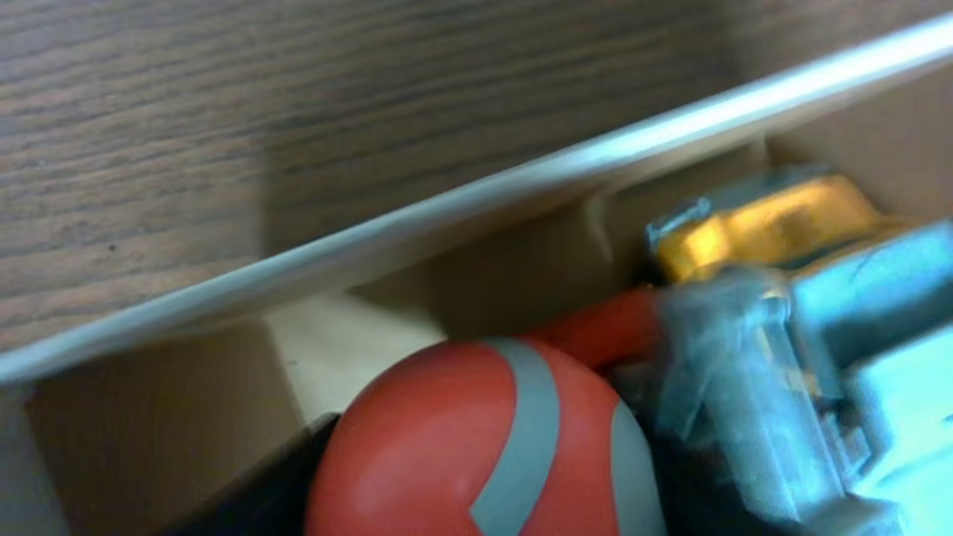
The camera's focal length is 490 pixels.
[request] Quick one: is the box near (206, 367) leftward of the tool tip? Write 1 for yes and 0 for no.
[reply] 1
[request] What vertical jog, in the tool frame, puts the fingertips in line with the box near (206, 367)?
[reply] down: 0.022m
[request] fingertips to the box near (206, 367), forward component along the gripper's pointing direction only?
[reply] 0.052m
